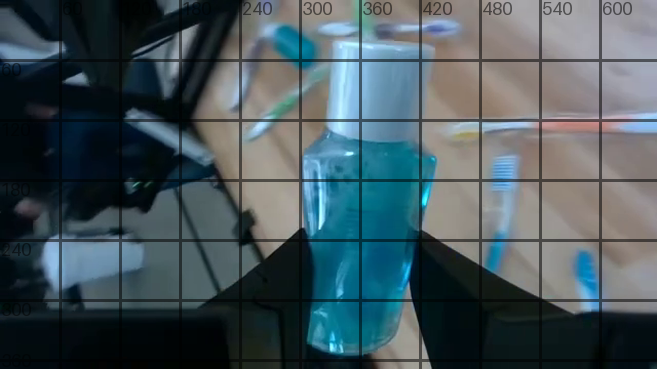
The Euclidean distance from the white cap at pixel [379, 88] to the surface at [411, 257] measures 2 in.
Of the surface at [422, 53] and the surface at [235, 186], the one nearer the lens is the surface at [422, 53].
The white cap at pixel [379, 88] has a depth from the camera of 3 in.
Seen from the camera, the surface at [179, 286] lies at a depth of 93 in.
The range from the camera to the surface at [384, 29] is 14 in.
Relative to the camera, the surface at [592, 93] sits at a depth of 9 in.
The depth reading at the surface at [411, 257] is 4 in.
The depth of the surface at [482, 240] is 11 in.
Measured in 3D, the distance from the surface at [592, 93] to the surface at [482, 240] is 5 in.
